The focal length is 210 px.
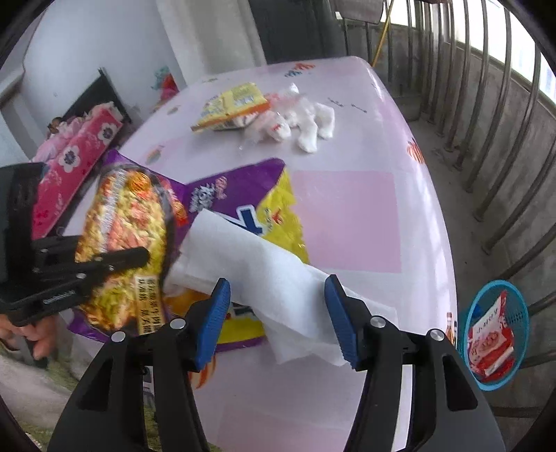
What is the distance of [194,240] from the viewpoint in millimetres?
123

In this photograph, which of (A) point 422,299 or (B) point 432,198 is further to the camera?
(B) point 432,198

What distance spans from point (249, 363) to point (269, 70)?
58.3 centimetres

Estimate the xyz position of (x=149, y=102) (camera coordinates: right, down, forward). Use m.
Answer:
(-1.213, -1.196, 1.506)

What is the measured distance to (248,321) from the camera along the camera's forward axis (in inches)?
4.51

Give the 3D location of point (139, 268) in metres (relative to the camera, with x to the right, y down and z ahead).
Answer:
(-0.108, 0.032, 0.141)

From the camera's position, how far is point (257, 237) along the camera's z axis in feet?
0.385

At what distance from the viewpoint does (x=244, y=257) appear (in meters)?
0.112

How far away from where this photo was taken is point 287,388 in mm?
87

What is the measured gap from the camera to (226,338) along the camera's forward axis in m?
0.111

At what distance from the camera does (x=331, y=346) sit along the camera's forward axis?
92 millimetres

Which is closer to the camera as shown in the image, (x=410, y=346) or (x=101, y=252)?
(x=410, y=346)

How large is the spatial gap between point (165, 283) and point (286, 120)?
0.215 m

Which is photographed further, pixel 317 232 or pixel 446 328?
pixel 317 232

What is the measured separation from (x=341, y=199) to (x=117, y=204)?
0.583 ft

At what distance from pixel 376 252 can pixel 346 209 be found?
3.9cm

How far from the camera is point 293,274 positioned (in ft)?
0.354

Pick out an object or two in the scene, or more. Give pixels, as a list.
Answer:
- red packet (490, 344)
